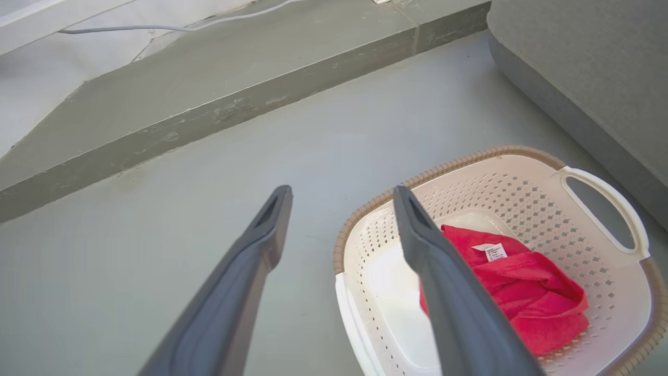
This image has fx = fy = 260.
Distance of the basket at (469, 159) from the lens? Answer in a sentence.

From where the picture was taken, the basket at (469, 159) is about 11.7 inches away.

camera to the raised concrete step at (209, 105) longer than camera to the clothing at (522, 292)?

Yes.

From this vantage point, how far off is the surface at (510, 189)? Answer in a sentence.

Relative to the camera, the surface at (510, 189) sits at a depth of 13.1 inches.

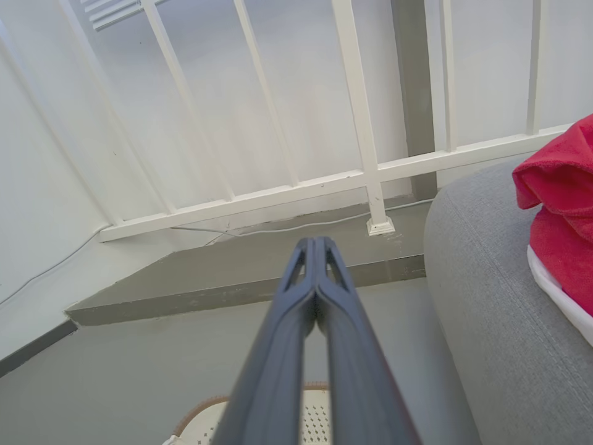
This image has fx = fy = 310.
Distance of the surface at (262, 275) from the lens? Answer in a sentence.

From where the picture was taken, the surface at (262, 275) is about 32.9 inches away.

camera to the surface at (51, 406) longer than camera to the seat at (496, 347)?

Yes.

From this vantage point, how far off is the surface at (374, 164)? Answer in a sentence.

Relative to the camera, the surface at (374, 164) sits at a depth of 30.2 inches.

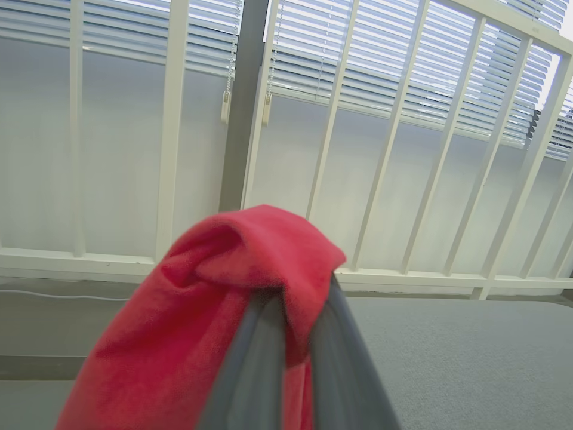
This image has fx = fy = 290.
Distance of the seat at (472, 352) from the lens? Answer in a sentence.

From where the picture was taken, the seat at (472, 352) is about 18.5 inches away.

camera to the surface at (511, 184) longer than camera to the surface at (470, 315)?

Yes.

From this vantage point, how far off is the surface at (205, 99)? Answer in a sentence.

Relative to the camera, the surface at (205, 99) sits at a depth of 36.6 inches.

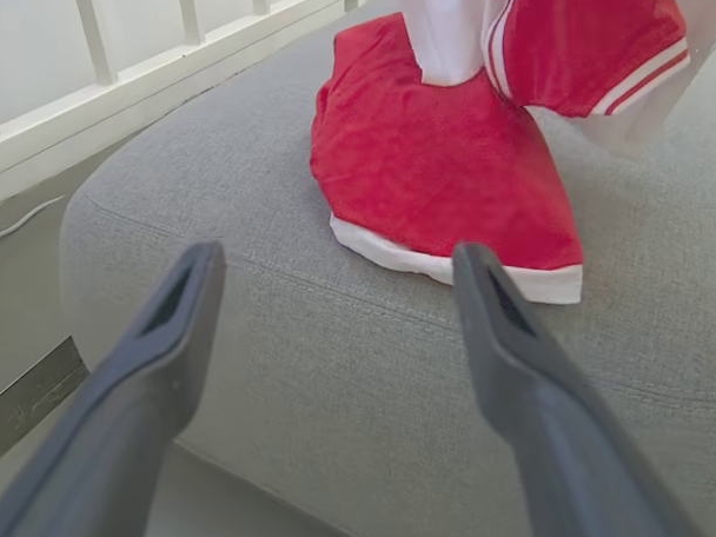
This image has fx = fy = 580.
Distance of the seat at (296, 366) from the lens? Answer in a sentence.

From where the picture was taken, the seat at (296, 366) is about 14.9 inches away.

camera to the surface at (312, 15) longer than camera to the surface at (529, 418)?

Yes.

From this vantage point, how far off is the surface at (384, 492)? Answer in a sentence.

Relative to the camera, the surface at (384, 492) sits at a depth of 15.8 inches.

